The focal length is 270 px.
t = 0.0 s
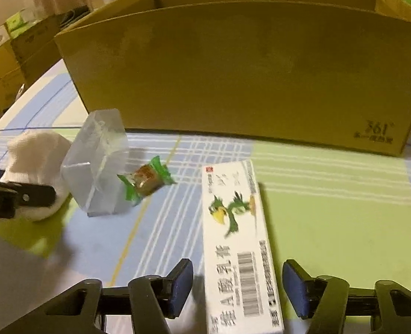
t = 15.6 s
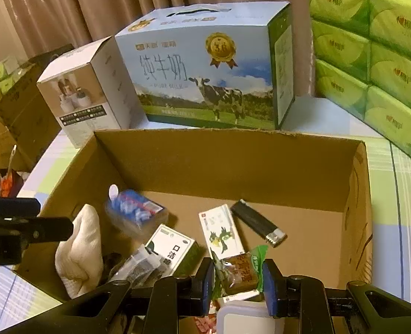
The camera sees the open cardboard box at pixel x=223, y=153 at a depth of 30.9 cm.
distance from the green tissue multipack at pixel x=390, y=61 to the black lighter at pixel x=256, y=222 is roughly 29.4 cm
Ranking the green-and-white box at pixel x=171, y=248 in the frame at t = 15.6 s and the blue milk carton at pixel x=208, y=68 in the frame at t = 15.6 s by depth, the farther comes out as the blue milk carton.
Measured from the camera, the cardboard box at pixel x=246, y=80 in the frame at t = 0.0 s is 20.8 cm away.
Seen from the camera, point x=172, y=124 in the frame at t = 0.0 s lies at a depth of 27.1 cm.
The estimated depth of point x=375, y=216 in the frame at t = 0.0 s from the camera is 17.3 cm.
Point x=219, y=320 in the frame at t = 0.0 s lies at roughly 10.8 cm from the camera.
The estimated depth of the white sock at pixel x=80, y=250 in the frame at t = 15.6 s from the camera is 28.1 cm.
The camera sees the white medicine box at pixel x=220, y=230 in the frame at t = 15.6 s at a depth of 32.1 cm.
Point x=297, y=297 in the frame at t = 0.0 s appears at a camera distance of 9.7 cm.
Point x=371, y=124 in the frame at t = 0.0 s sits 19.5 cm from the camera.
